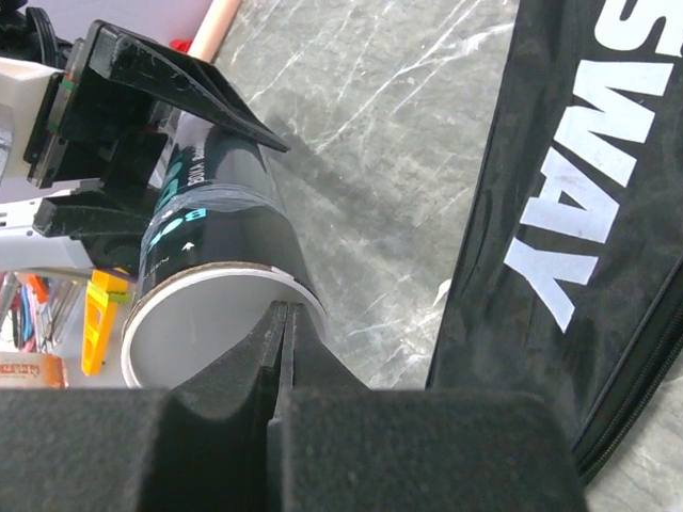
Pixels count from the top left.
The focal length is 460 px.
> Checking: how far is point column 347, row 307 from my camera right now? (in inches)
15.0 inches.
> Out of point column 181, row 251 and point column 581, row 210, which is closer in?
Point column 181, row 251.
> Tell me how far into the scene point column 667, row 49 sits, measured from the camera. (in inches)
10.3 inches.
